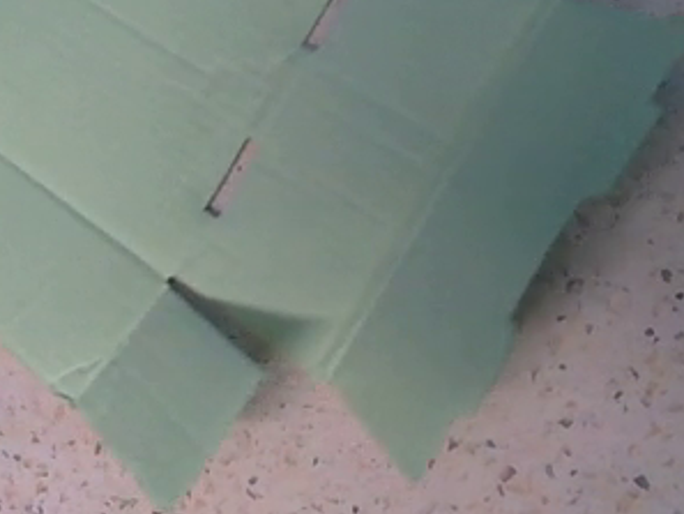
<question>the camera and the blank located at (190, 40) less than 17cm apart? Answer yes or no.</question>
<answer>no</answer>
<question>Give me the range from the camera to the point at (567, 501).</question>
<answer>roughly 18.1cm</answer>
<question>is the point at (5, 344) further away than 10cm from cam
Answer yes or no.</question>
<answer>yes</answer>
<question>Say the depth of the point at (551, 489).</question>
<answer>roughly 18.2cm</answer>
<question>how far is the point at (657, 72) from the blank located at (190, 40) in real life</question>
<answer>roughly 11.1cm</answer>
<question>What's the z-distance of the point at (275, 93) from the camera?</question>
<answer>roughly 21.1cm</answer>
